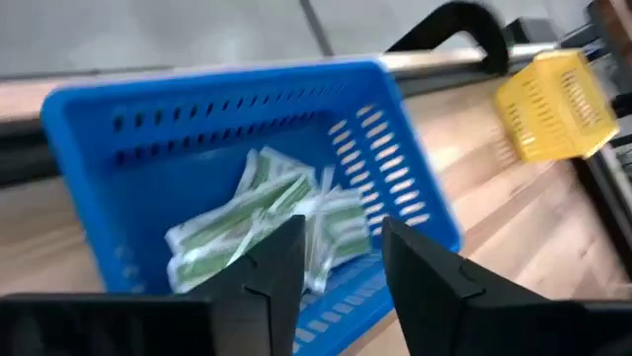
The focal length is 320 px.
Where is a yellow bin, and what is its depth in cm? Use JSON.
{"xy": [558, 117], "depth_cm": 32.0}
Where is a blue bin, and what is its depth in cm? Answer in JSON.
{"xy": [154, 137], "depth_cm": 13.8}
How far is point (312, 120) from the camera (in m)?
0.207
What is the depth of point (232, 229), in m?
0.152
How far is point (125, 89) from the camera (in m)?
0.106
